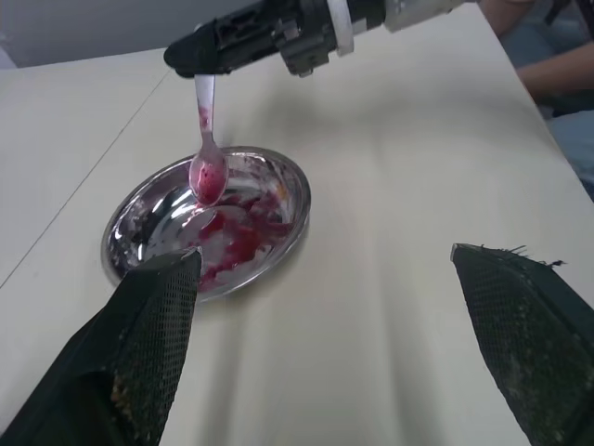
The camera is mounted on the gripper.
The scene depth at the point at (38,278) is 261 mm.
The segment joining the point at (190,228) and the point at (387,285) has a length of 141 mm.
Between the point at (485,360) and the point at (190,228), the greater distance from the camera belongs to the point at (190,228).
